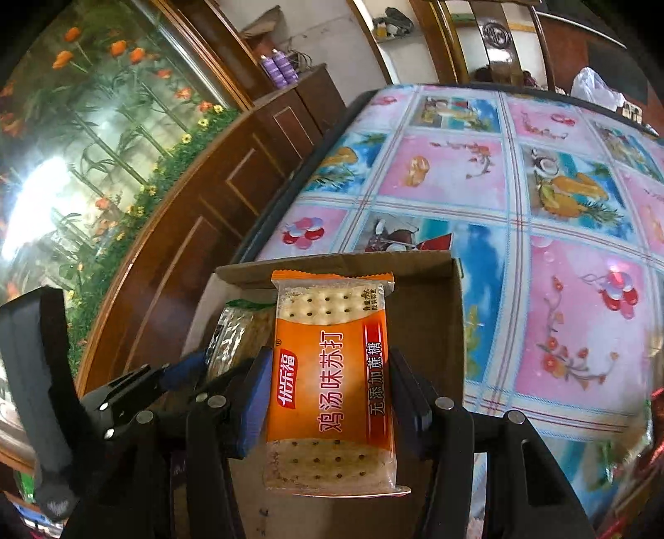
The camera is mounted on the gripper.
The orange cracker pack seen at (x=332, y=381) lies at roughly 4.2 in from the camera.
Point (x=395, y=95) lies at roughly 13.3 in from the camera.
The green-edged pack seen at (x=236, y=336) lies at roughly 6.9 in from the camera.
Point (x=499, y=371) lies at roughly 4.9 in from the camera.
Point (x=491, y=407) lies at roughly 4.6 in from the camera.
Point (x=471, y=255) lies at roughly 6.8 in from the camera.
